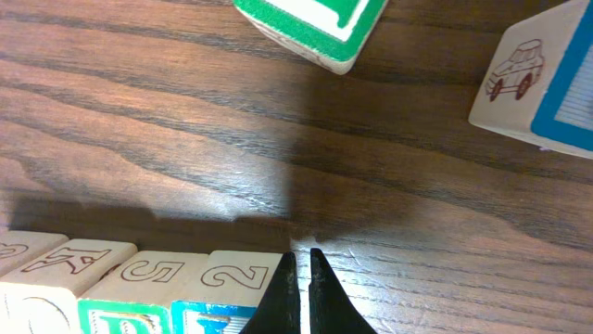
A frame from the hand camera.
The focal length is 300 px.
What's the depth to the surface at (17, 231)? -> Close to 0.122 m.
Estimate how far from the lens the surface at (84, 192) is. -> The depth is 0.116 m.
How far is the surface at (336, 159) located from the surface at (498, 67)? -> Best guess: 0.052 m.
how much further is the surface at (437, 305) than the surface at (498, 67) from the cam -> I'd say 0.022 m.
